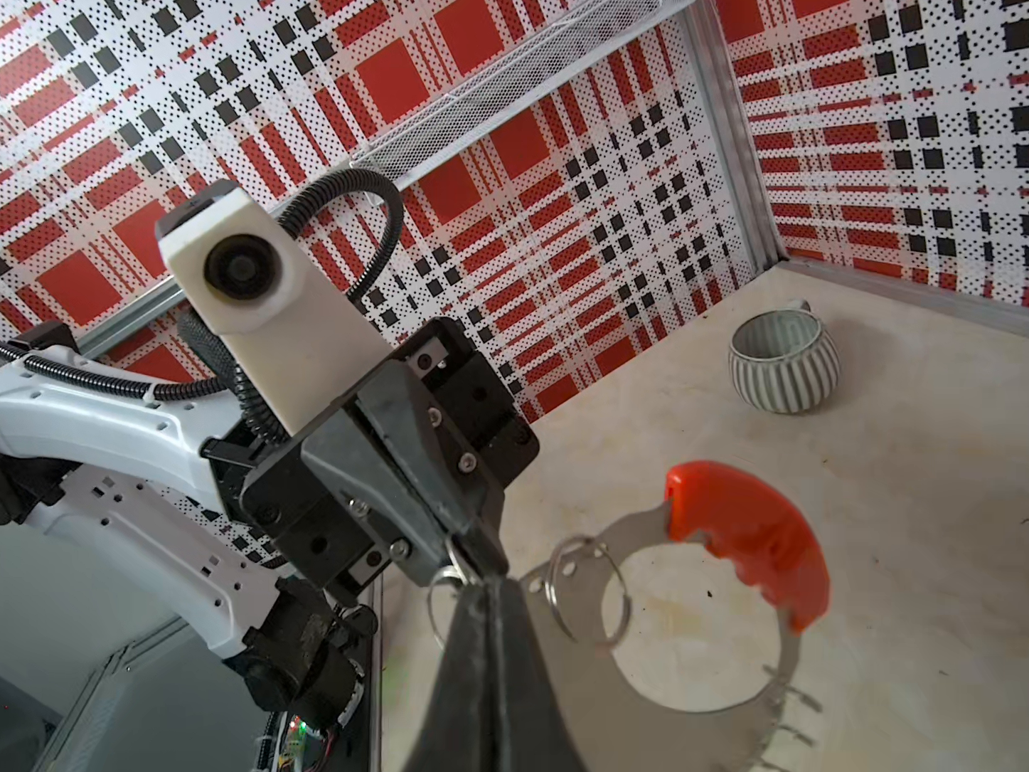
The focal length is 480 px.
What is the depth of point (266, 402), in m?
0.19
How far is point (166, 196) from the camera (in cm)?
60.3
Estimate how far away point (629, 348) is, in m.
0.82
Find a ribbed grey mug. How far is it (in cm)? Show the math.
Location: (782, 360)
Endpoints: (763, 313), (802, 411)
Size in the image = √((802 - 763)² + (411 - 313)²) = 105 px
Actual size ≈ 10.8 cm
Distance from the camera = focal length × actual size / size in the image = 480 × 10.8 / 105 = 49.4 cm
